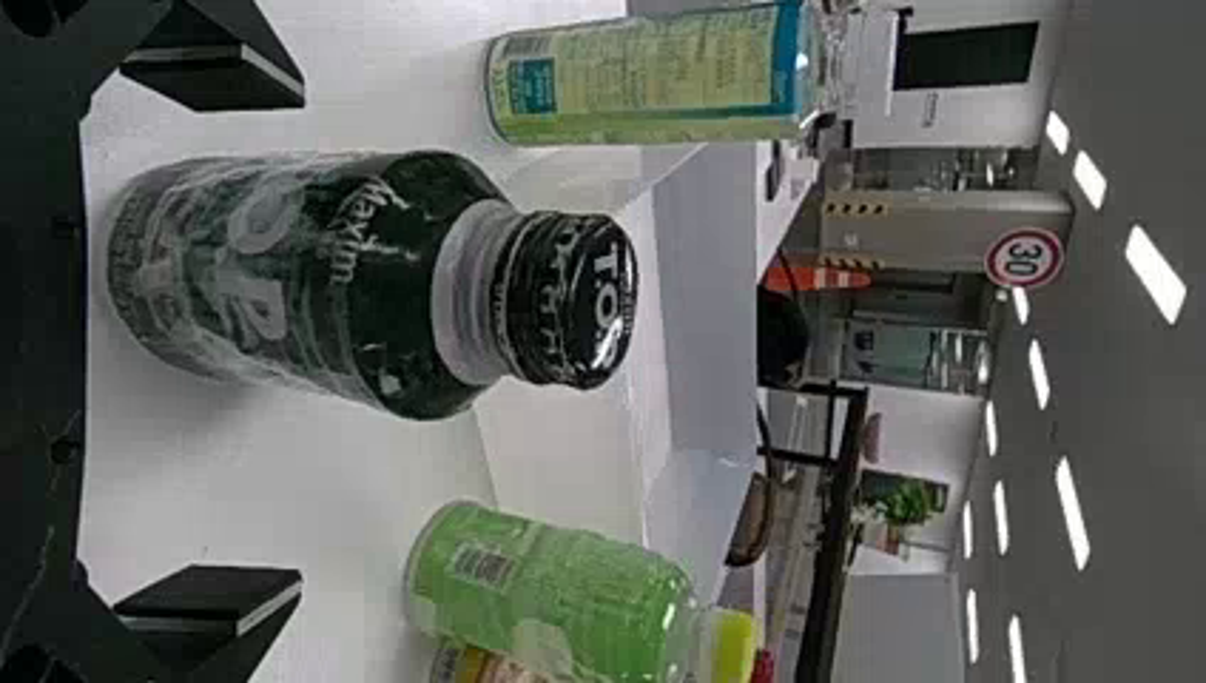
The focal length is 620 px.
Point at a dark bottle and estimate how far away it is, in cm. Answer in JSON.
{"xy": [348, 277], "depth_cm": 12.1}
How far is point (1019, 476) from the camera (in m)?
6.532
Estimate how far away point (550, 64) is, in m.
0.276
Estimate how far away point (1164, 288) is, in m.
4.084
